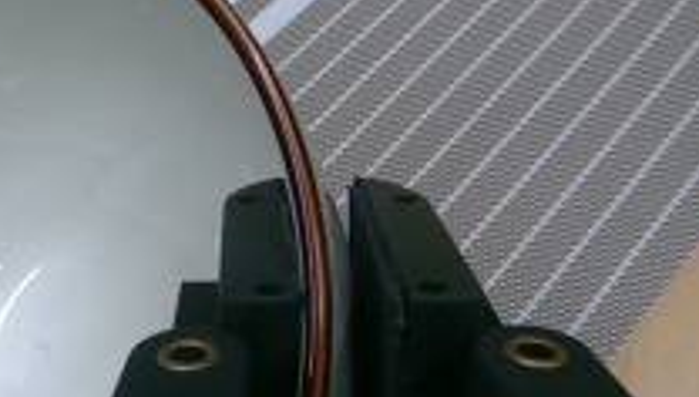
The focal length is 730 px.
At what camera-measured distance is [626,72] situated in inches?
10.11

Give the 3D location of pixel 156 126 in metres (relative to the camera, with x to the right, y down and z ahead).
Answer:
(-0.041, -0.015, 0.152)

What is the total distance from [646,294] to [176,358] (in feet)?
0.569

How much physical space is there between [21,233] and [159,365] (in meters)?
0.112

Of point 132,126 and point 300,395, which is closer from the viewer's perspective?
point 300,395

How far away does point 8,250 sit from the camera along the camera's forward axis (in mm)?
166

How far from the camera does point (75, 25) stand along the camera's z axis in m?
0.141

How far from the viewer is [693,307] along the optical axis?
21.3 cm

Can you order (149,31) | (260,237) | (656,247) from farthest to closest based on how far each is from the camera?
(656,247)
(149,31)
(260,237)

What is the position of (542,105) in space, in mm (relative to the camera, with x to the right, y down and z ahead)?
(62, -30, 250)

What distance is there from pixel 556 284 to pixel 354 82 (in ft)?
0.314

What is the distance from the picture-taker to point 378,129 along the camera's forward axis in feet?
0.805

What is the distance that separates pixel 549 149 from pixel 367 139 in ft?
0.189

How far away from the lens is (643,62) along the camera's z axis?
0.850 feet

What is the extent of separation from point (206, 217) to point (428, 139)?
0.354 ft

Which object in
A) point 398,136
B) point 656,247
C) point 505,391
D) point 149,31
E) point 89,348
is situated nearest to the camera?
point 505,391

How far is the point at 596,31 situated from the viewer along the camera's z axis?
266mm

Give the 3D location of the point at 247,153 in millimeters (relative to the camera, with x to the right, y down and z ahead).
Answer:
(-20, -8, 139)

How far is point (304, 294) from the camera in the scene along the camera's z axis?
8.6cm

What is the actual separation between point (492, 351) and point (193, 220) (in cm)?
9.4

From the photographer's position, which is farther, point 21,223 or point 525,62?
point 525,62

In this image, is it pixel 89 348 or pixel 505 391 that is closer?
pixel 505 391

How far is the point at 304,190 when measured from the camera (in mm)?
94
